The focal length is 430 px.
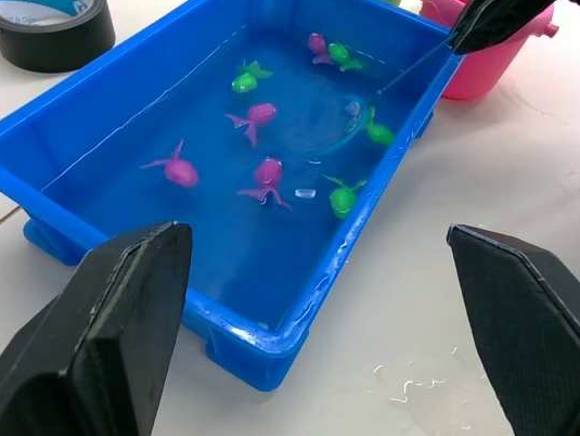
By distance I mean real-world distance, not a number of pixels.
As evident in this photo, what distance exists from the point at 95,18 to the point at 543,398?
0.394 metres

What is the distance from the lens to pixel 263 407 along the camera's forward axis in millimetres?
237

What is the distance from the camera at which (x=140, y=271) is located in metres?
0.068

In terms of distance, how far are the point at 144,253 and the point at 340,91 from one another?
0.322m

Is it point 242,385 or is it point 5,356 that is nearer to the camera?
point 5,356

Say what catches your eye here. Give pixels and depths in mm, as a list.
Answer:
- toy fish (262, 116): 324 mm

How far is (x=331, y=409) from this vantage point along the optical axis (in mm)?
241

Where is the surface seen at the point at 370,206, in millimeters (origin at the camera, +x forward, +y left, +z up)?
(221, -41, 6)

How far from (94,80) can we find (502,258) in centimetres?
25.4

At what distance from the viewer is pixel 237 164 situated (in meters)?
0.302

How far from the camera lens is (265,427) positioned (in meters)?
0.231

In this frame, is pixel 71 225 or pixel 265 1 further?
pixel 265 1

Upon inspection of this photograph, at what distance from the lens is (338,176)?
1.007 feet

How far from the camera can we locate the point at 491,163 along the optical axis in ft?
1.220

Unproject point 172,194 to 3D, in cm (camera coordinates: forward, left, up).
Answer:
(28.3, 7.7, 1.6)

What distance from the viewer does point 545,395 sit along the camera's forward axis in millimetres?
63

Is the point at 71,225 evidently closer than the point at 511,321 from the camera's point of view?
No

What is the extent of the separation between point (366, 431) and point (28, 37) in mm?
371
